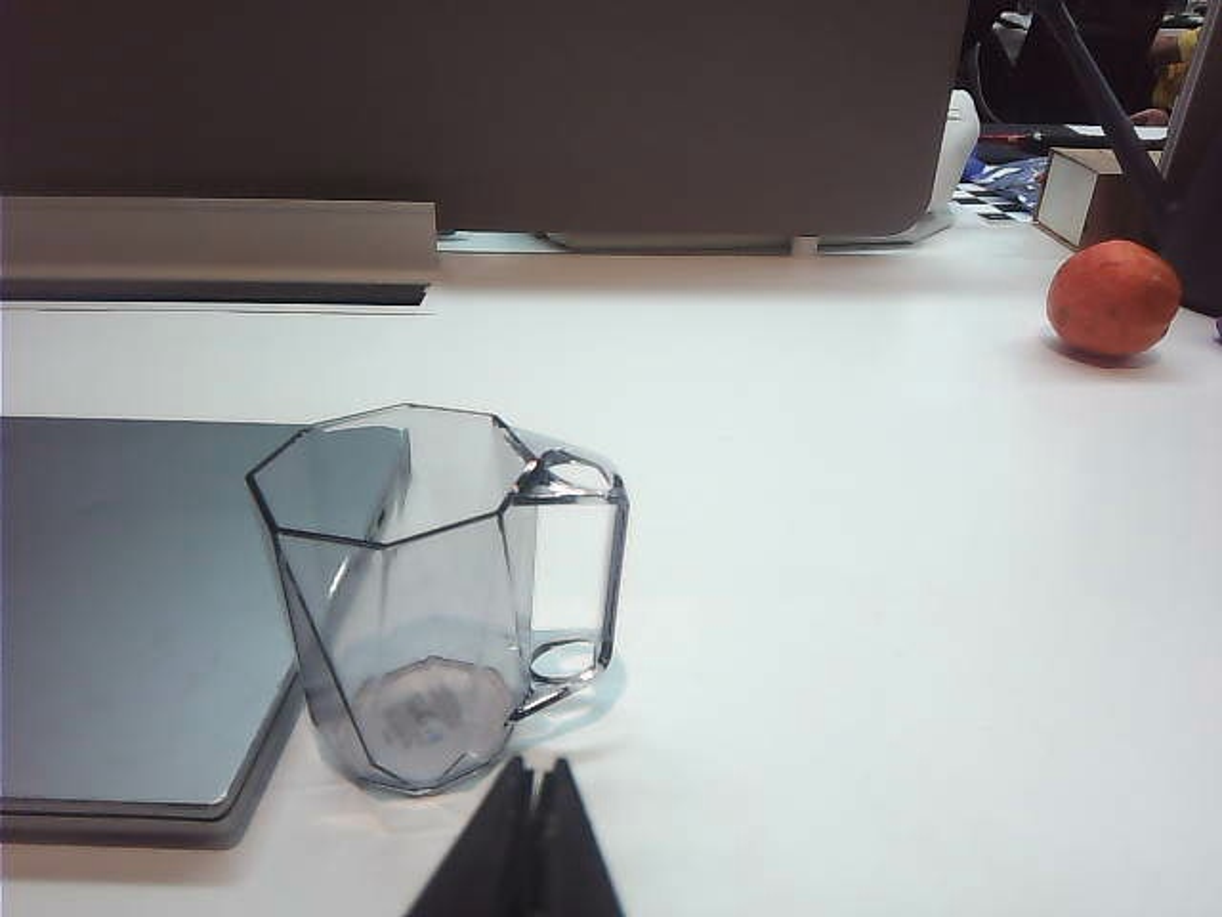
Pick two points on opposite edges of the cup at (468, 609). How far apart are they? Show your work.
Physical size ≈ 11.8 cm
Endpoints: (416, 405), (505, 751)
Size in pixels = √((505 - 416)² + (751 - 405)²) = 357 px
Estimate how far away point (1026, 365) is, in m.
0.585
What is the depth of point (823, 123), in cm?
71.9
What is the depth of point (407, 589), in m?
0.231
